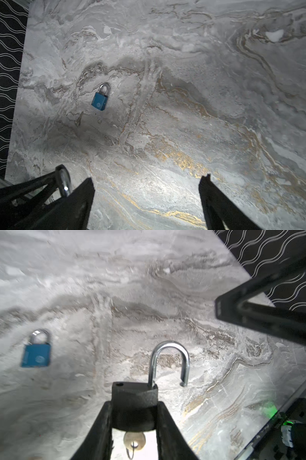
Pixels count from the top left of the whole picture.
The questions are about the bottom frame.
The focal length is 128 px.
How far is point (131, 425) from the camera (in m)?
0.09
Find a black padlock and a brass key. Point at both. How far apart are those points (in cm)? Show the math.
Black padlock: at (133, 395), depth: about 8.5 cm
Brass key: at (134, 440), depth: about 8.9 cm
Difference across the image: about 3.2 cm
Depth difference = 8.9 - 8.5 = 0.4 cm
Total distance = sqrt(difference across the image^2 + depth difference^2) = sqrt(3.2^2 + 0.4^2) = 3.2 cm
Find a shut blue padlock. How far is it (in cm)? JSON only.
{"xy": [36, 354], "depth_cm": 21.0}
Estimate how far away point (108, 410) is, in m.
0.09
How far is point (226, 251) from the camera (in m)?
0.46
